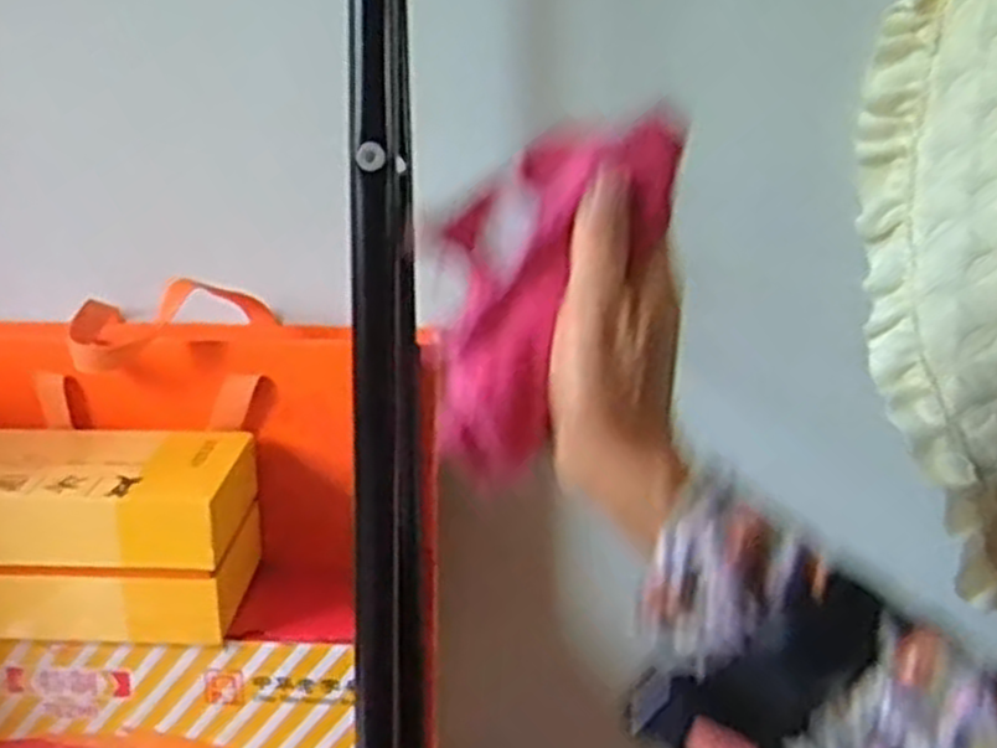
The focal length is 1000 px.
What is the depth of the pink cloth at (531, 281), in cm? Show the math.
Endpoints: (661, 106), (455, 461)
Physical size ≈ 16.7 cm
Apparent size = sqrt((661 - 455)^2 + (461 - 106)^2) = 410 px
Depth = focal length * physical size / apparent size = 1000 * 16.7 / 410 = 40.7 cm
